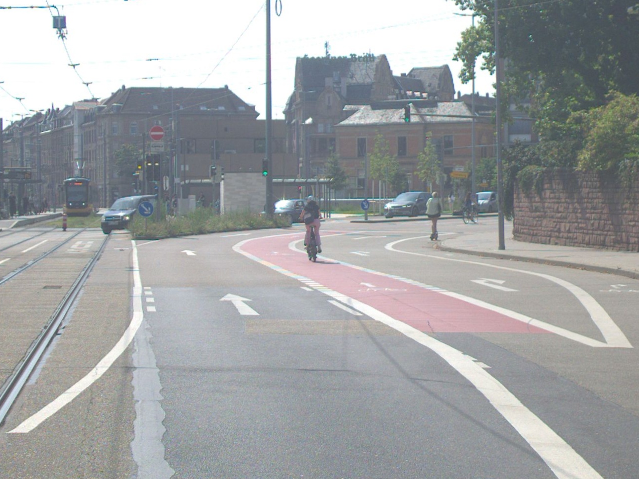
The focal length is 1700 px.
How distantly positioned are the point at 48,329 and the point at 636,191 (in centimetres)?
2974

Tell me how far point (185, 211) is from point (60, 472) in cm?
5867

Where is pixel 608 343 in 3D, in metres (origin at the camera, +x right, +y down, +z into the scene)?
(3.11, 1.11, 18.29)

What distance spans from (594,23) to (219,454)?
4522cm

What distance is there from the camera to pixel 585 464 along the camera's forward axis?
9.96 meters

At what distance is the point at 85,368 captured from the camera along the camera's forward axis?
566 inches

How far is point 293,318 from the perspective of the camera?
20562 mm

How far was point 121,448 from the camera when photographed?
32.7 ft

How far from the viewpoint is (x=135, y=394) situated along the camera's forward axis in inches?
497

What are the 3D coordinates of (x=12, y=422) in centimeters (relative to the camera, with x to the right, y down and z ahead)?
(-201, 119, 1121)

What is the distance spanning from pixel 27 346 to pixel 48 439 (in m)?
6.42

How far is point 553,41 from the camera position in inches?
2123

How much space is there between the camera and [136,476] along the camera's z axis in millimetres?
9042

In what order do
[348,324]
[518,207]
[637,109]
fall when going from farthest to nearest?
[518,207], [637,109], [348,324]

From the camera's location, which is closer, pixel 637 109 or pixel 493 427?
pixel 493 427

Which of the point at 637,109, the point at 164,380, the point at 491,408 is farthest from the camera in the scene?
the point at 637,109

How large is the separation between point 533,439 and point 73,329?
9.09 metres

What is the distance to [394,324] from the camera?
1995 cm

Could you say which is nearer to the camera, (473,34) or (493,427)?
(493,427)

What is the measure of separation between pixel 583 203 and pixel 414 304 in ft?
95.6

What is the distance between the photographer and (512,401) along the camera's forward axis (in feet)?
42.8

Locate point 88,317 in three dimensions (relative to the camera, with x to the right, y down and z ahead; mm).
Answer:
(-2758, 930, 20382)

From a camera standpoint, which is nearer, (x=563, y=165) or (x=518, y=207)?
(x=518, y=207)
